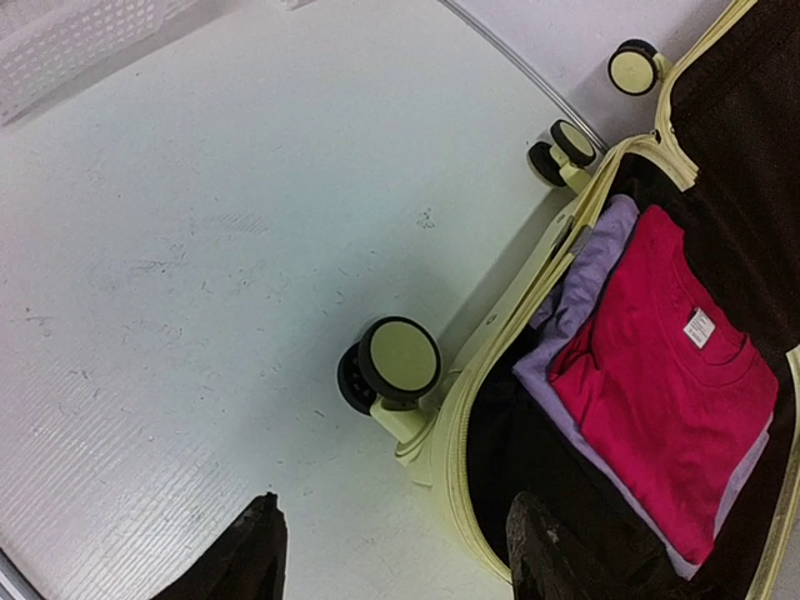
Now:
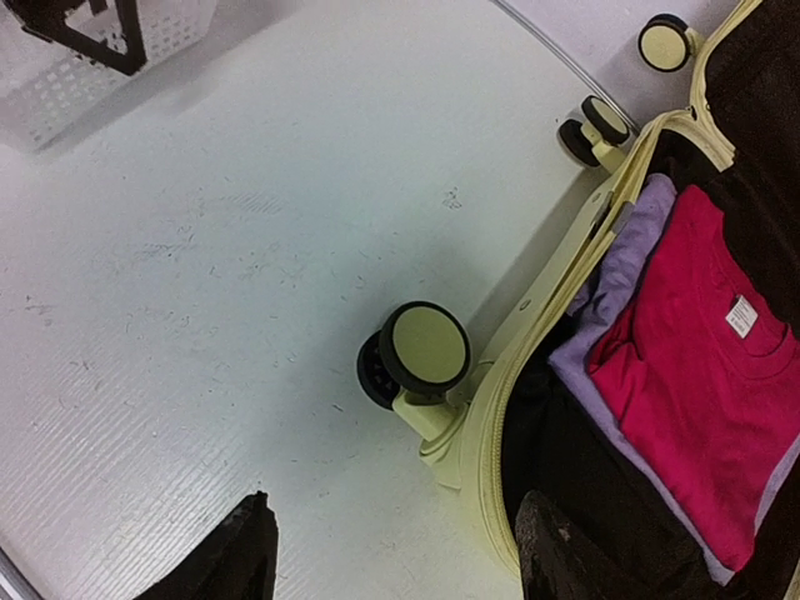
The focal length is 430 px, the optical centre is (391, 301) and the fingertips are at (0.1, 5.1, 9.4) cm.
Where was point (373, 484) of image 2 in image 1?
[352, 483]
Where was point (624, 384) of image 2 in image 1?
[582, 391]
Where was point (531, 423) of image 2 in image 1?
[497, 426]
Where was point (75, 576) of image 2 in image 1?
[74, 574]
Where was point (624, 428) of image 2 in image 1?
[583, 431]
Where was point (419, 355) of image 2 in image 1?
[394, 365]
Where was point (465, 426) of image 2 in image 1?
[435, 429]
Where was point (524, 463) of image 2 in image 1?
[491, 463]
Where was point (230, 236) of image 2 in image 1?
[220, 254]
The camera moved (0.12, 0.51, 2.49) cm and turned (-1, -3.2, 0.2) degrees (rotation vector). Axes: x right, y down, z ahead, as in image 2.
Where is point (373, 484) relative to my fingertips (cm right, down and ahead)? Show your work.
In image 1: (352, 483)
Lens distortion: too large to triangulate
Depth by eye ≈ 25.8 cm
Right of the camera ≈ -1.2 cm
Down from the camera ≈ 11.7 cm
Offset = (right, down, depth) − fingertips = (-1.2, 11.7, 25.8) − (0.1, 5.1, 9.4) = (-1.3, 6.6, 16.4) cm
Would the fingertips close on that exact spot? no
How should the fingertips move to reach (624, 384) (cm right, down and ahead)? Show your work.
In image 1: (582, 391)
Lens distortion: too large to triangulate
Depth by eye ≈ 22.5 cm
Right of the camera ≈ 13.8 cm
Down from the camera ≈ 4.9 cm
Offset = (right, down, depth) − fingertips = (13.8, 4.9, 22.5) − (0.1, 5.1, 9.4) = (13.7, -0.2, 13.1) cm
Would the fingertips close on that exact spot? no
